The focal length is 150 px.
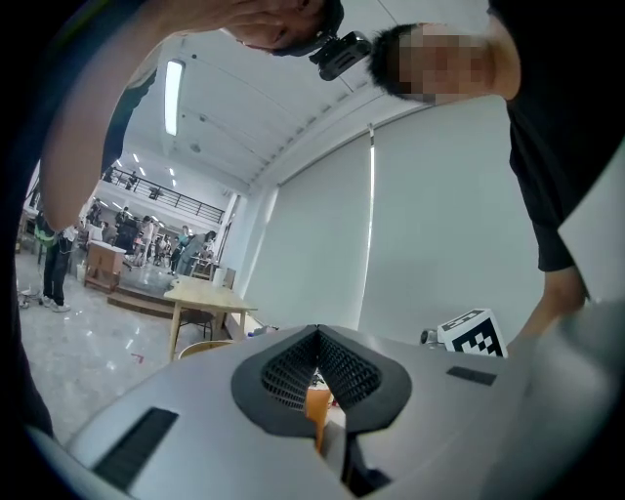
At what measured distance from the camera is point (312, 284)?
1214mm

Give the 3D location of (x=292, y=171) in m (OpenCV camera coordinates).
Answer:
(-0.320, -1.194, 2.004)

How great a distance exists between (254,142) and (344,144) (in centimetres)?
143.3

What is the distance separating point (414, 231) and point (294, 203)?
1.448 meters

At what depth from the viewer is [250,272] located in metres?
2.103

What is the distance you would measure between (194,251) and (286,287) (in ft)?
8.618

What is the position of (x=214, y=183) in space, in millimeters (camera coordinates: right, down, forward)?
(-2158, -1500, 2669)

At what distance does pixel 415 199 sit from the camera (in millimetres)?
741

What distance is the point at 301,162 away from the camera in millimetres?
1821

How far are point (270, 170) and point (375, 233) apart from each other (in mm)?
2139

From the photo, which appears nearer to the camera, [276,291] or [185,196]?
[276,291]

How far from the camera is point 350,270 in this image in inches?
39.25

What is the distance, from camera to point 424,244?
2.172ft

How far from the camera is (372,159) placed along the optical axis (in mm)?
1063

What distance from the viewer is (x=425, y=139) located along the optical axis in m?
0.730

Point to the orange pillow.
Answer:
(316, 405)

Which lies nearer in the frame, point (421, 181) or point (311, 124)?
point (421, 181)

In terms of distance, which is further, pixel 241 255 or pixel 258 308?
pixel 241 255
